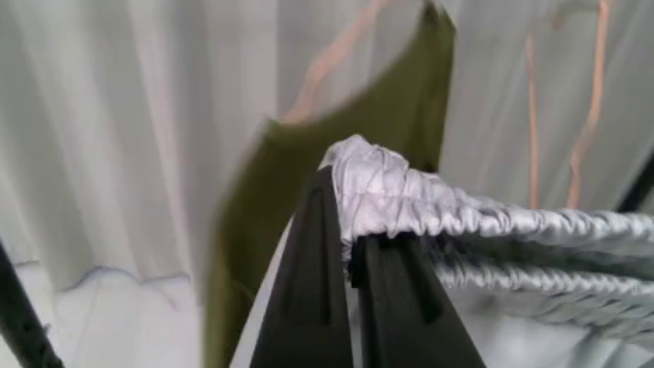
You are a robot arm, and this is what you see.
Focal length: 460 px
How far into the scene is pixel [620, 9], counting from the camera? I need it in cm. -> Approx. 106.0 centimeters.
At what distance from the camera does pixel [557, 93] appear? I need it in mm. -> Approx. 1199 millimeters.
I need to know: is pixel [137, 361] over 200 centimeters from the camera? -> No.
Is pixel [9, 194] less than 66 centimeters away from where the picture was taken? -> No.
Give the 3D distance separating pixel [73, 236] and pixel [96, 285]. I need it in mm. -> Approx. 184 millimeters.
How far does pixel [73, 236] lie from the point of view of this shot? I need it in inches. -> Approx. 47.9 inches.
